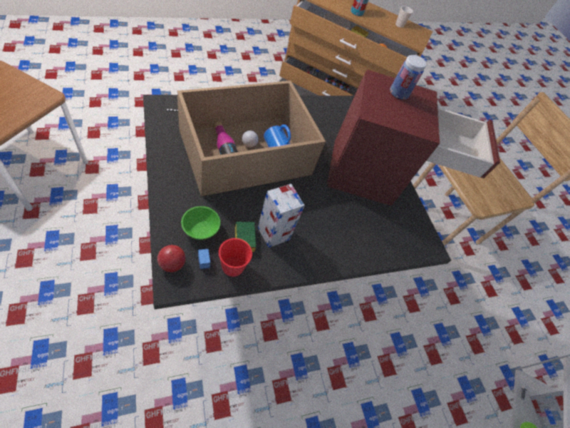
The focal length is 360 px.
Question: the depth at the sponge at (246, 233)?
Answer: ~1076 mm

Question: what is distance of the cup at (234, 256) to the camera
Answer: ~1054 mm

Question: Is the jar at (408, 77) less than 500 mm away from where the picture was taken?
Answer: no

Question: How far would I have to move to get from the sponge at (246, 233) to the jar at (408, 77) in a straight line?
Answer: ~654 mm

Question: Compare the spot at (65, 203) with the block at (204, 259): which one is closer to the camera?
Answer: the block at (204, 259)

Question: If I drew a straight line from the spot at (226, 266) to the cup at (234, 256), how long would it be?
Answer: ~97 mm

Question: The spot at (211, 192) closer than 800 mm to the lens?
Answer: no

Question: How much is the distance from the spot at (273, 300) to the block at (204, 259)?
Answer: ~893 mm

